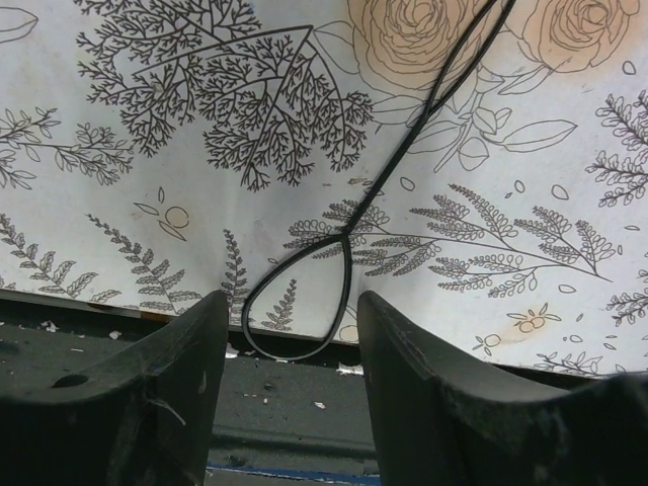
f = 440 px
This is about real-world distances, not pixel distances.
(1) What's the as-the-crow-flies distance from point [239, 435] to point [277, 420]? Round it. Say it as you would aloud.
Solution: Two centimetres.
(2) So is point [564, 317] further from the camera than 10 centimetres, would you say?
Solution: Yes.
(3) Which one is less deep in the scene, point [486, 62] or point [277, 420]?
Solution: Point [486, 62].
